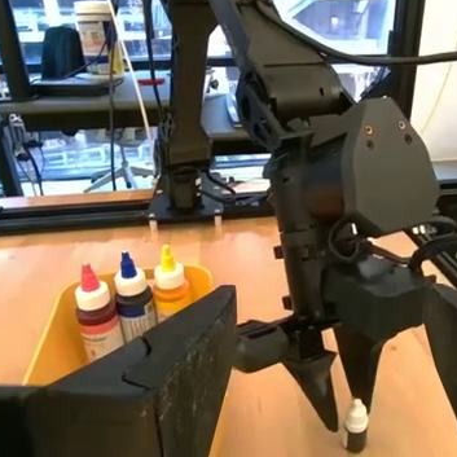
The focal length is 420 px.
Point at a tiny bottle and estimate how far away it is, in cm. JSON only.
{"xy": [97, 316], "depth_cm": 36.2}
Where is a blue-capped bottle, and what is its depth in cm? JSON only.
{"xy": [135, 294], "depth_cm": 38.2}
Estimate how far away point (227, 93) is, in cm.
130.7
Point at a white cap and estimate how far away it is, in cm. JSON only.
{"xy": [356, 423], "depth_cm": 32.4}
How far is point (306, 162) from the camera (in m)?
0.28
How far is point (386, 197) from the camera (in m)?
0.24
